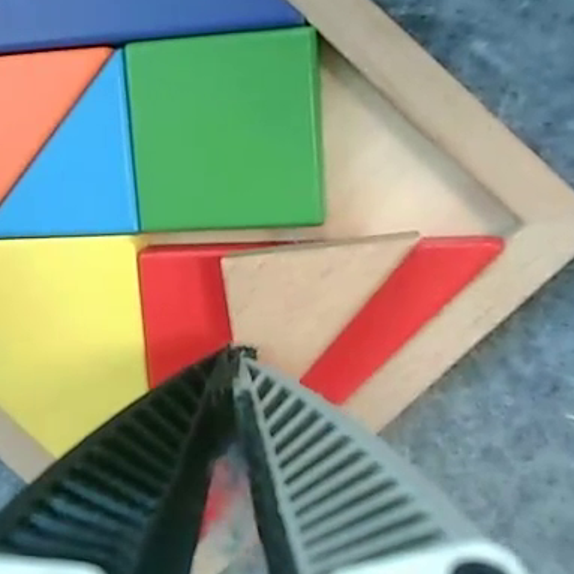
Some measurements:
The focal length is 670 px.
Q1. With left and right reversed by mistake, which of the green square or the yellow triangle located at (36, 316) would be picked as 'the one on the left'?
A1. the green square

Q2. Suppose a toss meant for the green square hit the light blue triangle located at (77, 189) instead. Did it go wide to the right or left of the target, as seen by the camera?
A2. left

Q3. Rotate the picture 90 degrees anticlockwise: which edge, bottom or top, is the yellow triangle located at (36, 316) now closer to?
A3. bottom

Q4. In a coordinate system for this image where y increases upward, would the green square get a higher y value than the yellow triangle located at (36, 316)?
A4. yes

